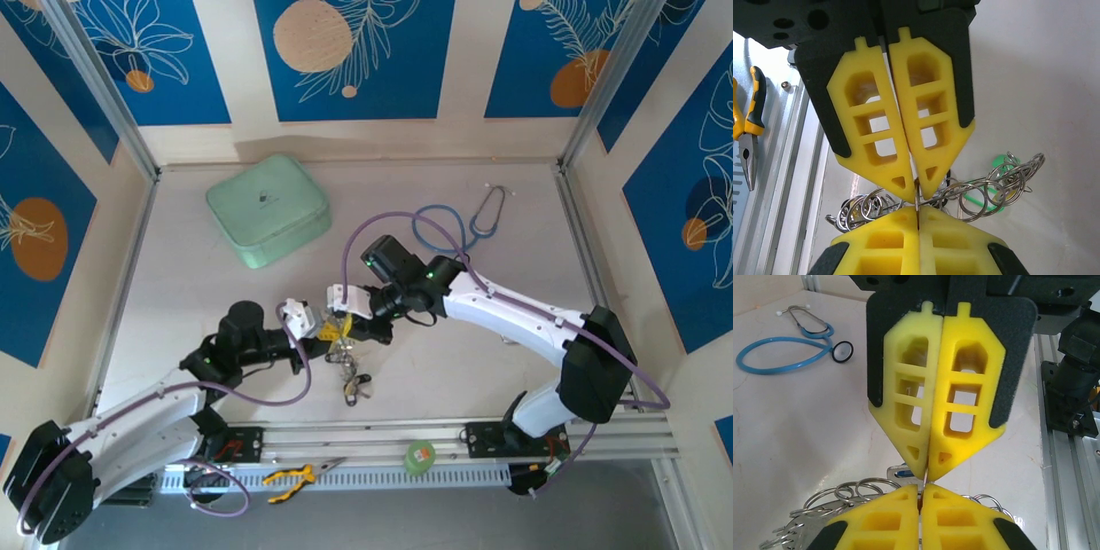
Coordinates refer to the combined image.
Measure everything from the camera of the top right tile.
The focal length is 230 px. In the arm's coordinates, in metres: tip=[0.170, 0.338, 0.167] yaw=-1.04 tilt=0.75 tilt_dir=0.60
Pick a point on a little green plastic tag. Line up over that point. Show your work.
Little green plastic tag: pixel (999, 163)
Spot straight below the gripper: (926, 209)
Gap right in the picture: about 0.080 m
Gap up in the picture: about 0.049 m
Picture right, in the arm's axes = (cos(yaw), sin(yaw)) = (cos(-1.04), sin(-1.04)) = (0.506, -0.862)
Picture up, in the arm's axes = (-sin(yaw), cos(yaw)) = (0.862, 0.506)
Move = gap right * picture right + gap up * picture up = 0.080 * (0.506, -0.862) + 0.049 * (0.862, 0.506) = (0.083, -0.044) m
Target = tip + move = (0.170, 0.338) + (0.083, -0.044) = (0.253, 0.294) m
Distance to move = sqrt(0.083^2 + (-0.044)^2) = 0.094 m
Lined up already (within 0.02 m)? 0.094 >= 0.02, so no
